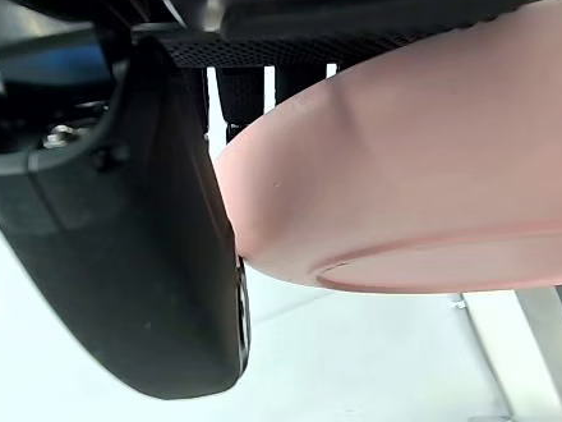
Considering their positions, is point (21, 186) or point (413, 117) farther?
point (413, 117)

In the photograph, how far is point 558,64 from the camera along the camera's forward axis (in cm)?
5.8

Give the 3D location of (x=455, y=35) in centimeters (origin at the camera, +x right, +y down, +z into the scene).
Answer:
(2.9, -2.9, 6.4)

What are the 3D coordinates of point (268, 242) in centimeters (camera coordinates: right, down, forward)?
(-0.3, 0.8, 9.4)

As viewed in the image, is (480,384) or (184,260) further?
(480,384)

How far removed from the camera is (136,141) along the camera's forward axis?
0.141 feet

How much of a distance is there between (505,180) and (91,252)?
61 millimetres

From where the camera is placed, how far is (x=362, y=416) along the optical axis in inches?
15.02

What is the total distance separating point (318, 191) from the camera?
78mm

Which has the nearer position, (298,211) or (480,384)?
(298,211)

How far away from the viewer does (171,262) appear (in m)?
0.052

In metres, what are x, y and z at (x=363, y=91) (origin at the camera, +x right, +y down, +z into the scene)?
(0.014, -0.021, 0.067)

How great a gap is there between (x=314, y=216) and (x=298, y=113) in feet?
0.071

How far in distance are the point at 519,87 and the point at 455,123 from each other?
1.0 cm

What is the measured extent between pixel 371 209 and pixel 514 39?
0.115 ft

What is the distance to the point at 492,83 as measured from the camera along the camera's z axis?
0.062m

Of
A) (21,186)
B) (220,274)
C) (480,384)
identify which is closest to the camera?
(21,186)

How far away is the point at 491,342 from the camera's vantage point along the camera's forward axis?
38.5 cm

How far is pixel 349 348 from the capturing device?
1.251 ft

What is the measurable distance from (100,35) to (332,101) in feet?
0.134

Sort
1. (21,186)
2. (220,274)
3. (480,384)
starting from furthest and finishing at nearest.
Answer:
(480,384), (220,274), (21,186)

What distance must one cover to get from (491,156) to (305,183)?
0.033m

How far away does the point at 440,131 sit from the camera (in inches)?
2.53
